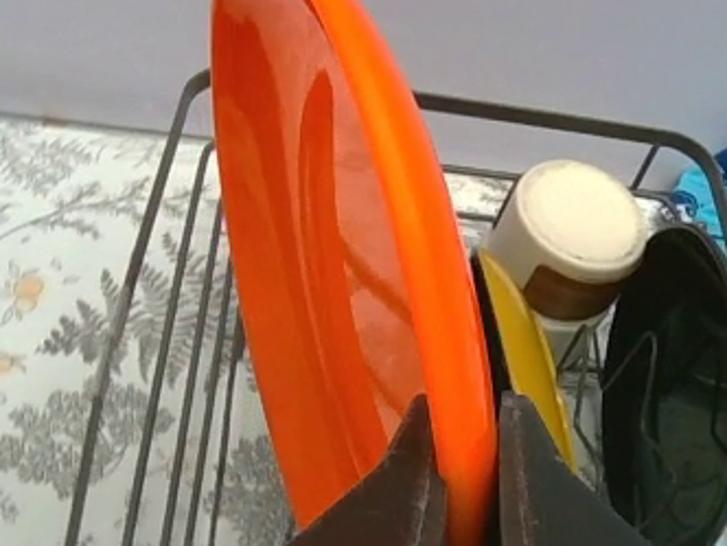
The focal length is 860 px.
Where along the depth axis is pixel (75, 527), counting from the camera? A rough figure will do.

379 mm

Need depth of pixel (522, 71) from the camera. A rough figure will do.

501 mm

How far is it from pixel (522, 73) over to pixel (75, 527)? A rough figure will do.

334 mm

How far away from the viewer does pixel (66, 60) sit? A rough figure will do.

503 mm

